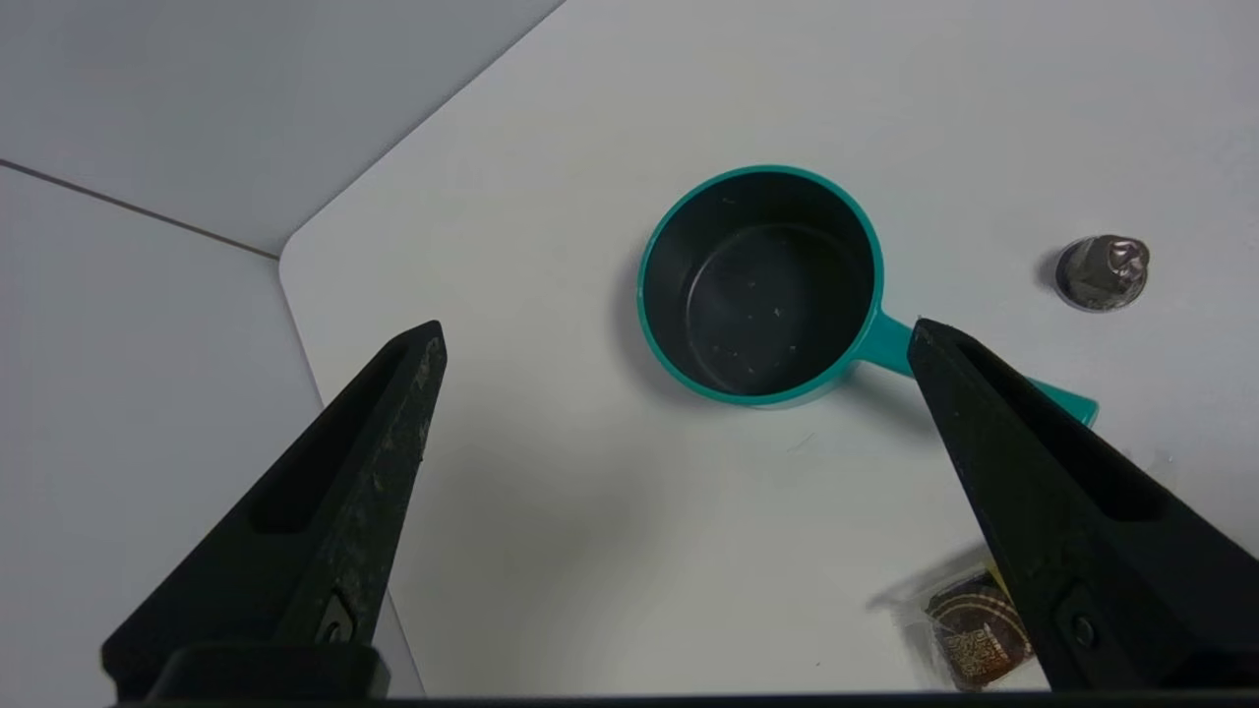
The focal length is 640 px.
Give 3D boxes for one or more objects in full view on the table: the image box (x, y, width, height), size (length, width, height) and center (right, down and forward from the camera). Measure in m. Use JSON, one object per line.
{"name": "teal saucepan", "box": [637, 165, 275, 242], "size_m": [0.115, 0.113, 0.066], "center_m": [0.068, -0.027, 0.320]}

